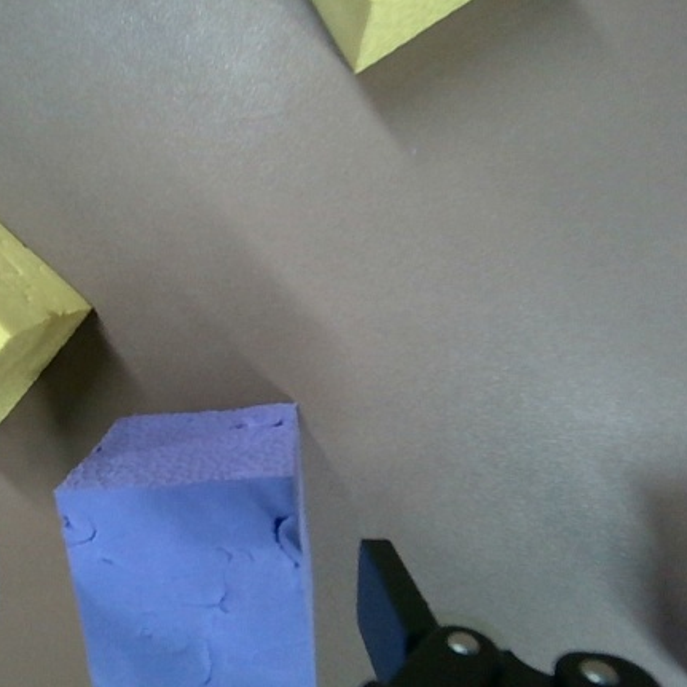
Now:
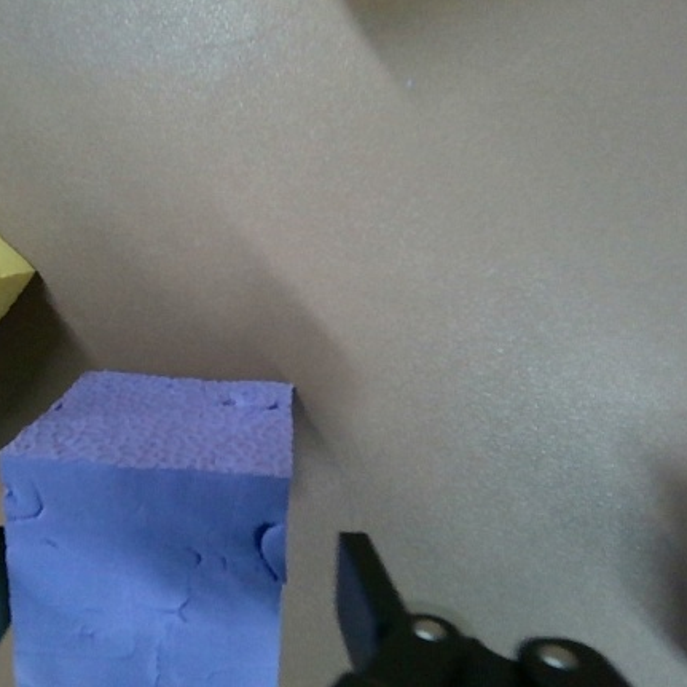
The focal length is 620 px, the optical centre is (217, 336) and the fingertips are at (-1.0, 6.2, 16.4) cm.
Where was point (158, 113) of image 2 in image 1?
[200, 175]
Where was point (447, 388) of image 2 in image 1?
[450, 411]
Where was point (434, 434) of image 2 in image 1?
[439, 452]
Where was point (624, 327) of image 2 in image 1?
[603, 358]
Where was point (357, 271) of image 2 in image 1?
[371, 309]
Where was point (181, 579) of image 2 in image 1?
[217, 576]
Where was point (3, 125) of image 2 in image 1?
[67, 183]
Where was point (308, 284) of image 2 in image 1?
[328, 320]
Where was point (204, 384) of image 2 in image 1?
[220, 414]
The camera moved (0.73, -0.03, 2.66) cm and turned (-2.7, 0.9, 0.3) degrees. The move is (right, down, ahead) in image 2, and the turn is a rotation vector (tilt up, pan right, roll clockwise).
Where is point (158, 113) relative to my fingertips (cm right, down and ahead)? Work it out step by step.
In image 1: (200, 175)
Lens distortion: small
Corrected for the turn = (200, 175) rotated by (2.7, -0.9, -0.3) degrees = (189, 143)
Parallax in x = 189 − 158 = 31 px
Pixels from centre = 189 − 217 = -28 px
Depth = (focal length × move right − pixels from centre × move ahead) / parallax = (620 × 0.73 − (-28) × 2.66) / 31 = (452.6 − (-74.48)) / 31 = 527.08 / 31 = 17.0 cm
Right of the camera = (x − centre x) × depth / focal length = (158 − 217) × 17.0 / 620 = -1.6 cm
Down from the camera = (y − centre y) × depth / focal length = (113 − 336) × 17.0 / 620 = -6.1 cm
From the fingertips = (right, down, depth) − fingertips = (-1.6, -6.1, 17.0) − (-1.0, 6.2, 16.4) = (-0.6, -12.3, 0.6) cm
Between the fingers? no
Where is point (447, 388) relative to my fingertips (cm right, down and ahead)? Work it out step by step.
In image 1: (450, 411)
Lens distortion: small
Corrected for the turn = (450, 411) rotated by (2.7, -0.9, -0.3) degrees = (438, 380)
Parallax in x = 438 − 447 = -9 px, too small to triangulate
Estimated depth ≈ 17.1 cm
Right of the camera = (x − centre x) × depth / focal length = (447 − 217) × 17.1 / 620 = 6.3 cm
Down from the camera = (y − centre y) × depth / focal length = (388 − 336) × 17.1 / 620 = 1.4 cm
From the fingertips = (right, down, depth) − fingertips = (6.3, 1.4, 17.1) − (-1.0, 6.2, 16.4) = (7.3, -4.8, 0.7) cm
Between the fingers? no
